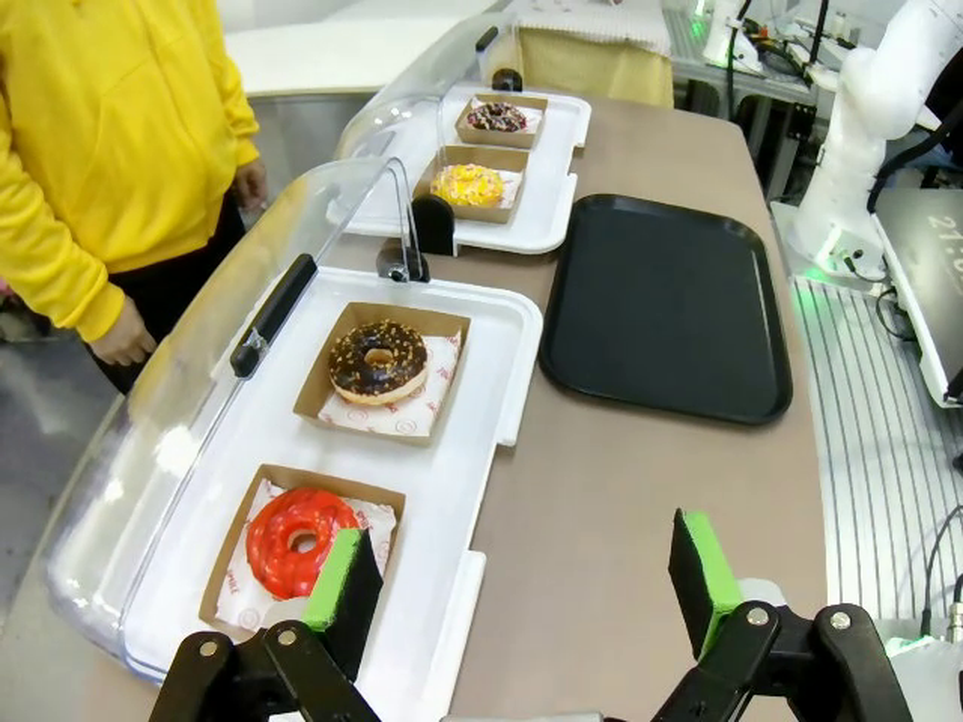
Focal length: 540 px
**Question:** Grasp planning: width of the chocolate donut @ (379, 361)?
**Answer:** I'd say 9.4 cm.

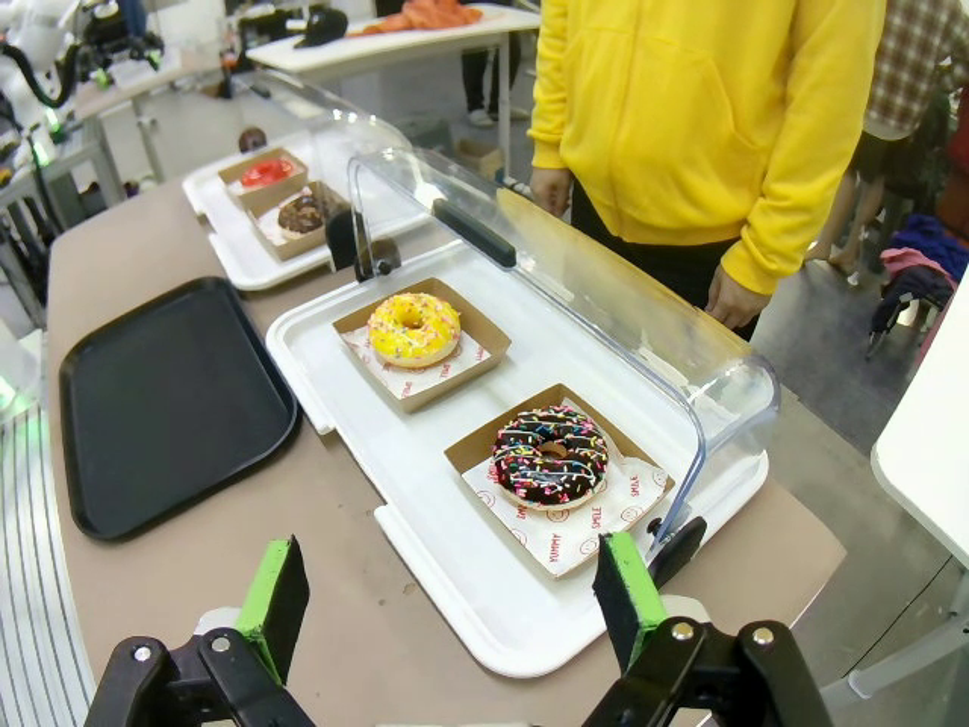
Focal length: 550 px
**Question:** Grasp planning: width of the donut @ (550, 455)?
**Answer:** I'd say 9.1 cm.

